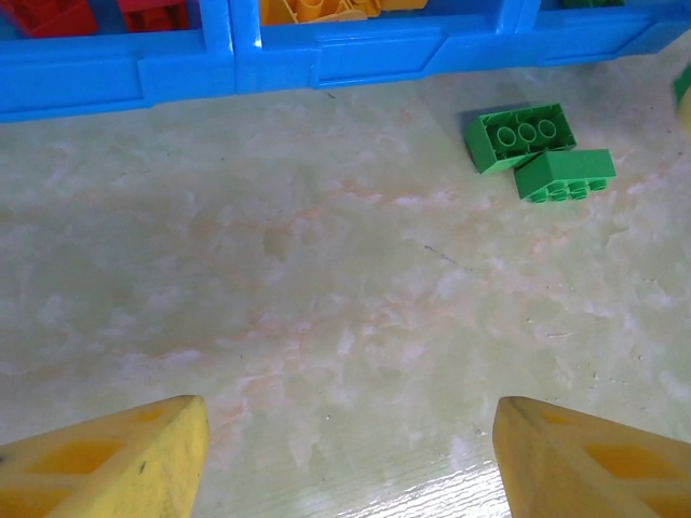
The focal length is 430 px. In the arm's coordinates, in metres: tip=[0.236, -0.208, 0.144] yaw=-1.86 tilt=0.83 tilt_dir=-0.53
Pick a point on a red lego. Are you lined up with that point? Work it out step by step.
Red lego: pixel (39, 18)
Spot straight below the gripper: (286, 385)
Error right in the image: about -0.135 m
Error up in the image: about 0.174 m
Image right, in the arm's axes = (cos(yaw), sin(yaw)) = (cos(-1.86), sin(-1.86)) = (-0.285, -0.958)
Image up, in the arm's axes = (-sin(yaw), cos(yaw)) = (0.958, -0.285)
Move = error right * image right + error up * image up = -0.135 * (-0.285, -0.958) + 0.174 * (0.958, -0.285) = (0.205, 0.080) m
New position = tip + move = (0.236, -0.208) + (0.205, 0.080) = (0.441, -0.128) m
Length of the move = sqrt(0.205^2 + 0.080^2) = 0.220 m
Lined up (within 0.02 m)? 0.220 >= 0.02, so no
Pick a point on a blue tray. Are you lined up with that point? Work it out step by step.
Blue tray: pixel (109, 70)
Spot straight below the gripper: (286, 385)
Error right in the image: about -0.091 m
Error up in the image: about 0.135 m
Image right, in the arm's axes = (cos(yaw), sin(yaw)) = (cos(-1.86), sin(-1.86)) = (-0.285, -0.958)
Image up, in the arm's axes = (-sin(yaw), cos(yaw)) = (0.958, -0.285)
Move = error right * image right + error up * image up = -0.091 * (-0.285, -0.958) + 0.135 * (0.958, -0.285) = (0.155, 0.049) m
New position = tip + move = (0.236, -0.208) + (0.155, 0.049) = (0.391, -0.159) m
Length of the move = sqrt(0.155^2 + 0.049^2) = 0.163 m
Lined up (within 0.02 m)? 0.163 >= 0.02, so no
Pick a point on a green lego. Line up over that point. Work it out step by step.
Green lego: pixel (502, 139)
Spot straight below the gripper: (286, 385)
Error right in the image: about 0.129 m
Error up in the image: about 0.153 m
Image right, in the arm's axes = (cos(yaw), sin(yaw)) = (cos(-1.86), sin(-1.86)) = (-0.285, -0.958)
Image up, in the arm's axes = (-sin(yaw), cos(yaw)) = (0.958, -0.285)
Move = error right * image right + error up * image up = 0.129 * (-0.285, -0.958) + 0.153 * (0.958, -0.285) = (0.110, -0.167) m
New position = tip + move = (0.236, -0.208) + (0.110, -0.167) = (0.346, -0.375) m
Length of the move = sqrt(0.110^2 + (-0.167)^2) = 0.200 m
Lined up to begin with (within 0.02 m)? 0.200 >= 0.02, so no
